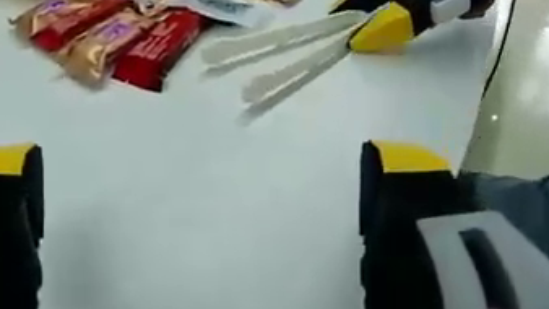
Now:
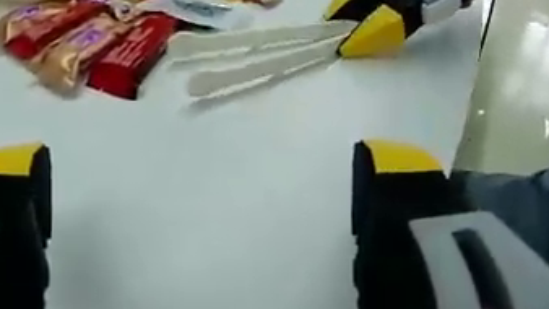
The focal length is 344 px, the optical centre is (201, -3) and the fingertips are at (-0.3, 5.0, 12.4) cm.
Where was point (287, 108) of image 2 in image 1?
[298, 105]
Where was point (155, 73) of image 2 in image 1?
[179, 67]
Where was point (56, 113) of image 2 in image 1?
[81, 104]
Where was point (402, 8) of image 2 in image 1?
[410, 5]
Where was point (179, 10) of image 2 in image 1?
[202, 6]
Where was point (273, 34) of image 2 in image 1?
[292, 31]
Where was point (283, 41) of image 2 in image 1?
[299, 37]
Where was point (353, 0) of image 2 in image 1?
out of view
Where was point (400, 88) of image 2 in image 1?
[408, 86]
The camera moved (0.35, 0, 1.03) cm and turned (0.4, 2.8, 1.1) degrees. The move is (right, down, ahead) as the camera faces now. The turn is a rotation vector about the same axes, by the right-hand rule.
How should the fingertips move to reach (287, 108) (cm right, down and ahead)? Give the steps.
Same point in image 1: (298, 105)
Lens distortion: small
Corrected for the turn = (298, 105) rotated by (-0.4, -2.8, -1.1) degrees = (282, 105)
Shift in x = 282 - 287 = -5 px, too small to triangulate
Depth: about 18.3 cm
Right of the camera: about 4.9 cm
Down from the camera: about 6.3 cm
Offset = (right, down, depth) - fingertips = (4.9, 6.3, 18.3) - (-0.3, 5.0, 12.4) = (5.2, 1.3, 5.9) cm
If I closed now, would that point be between the fingertips? no
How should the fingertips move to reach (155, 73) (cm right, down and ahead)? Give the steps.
Same point in image 1: (179, 67)
Lens distortion: small
Corrected for the turn = (179, 67) rotated by (-0.4, -2.8, -1.1) degrees = (163, 70)
Shift in x = 163 - 155 = 8 px, too small to triangulate
Depth: about 21.5 cm
Right of the camera: about -2.9 cm
Down from the camera: about 4.9 cm
Offset = (right, down, depth) - fingertips = (-2.9, 4.9, 21.5) - (-0.3, 5.0, 12.4) = (-2.6, -0.1, 9.1) cm
If I closed now, would that point be between the fingertips? no
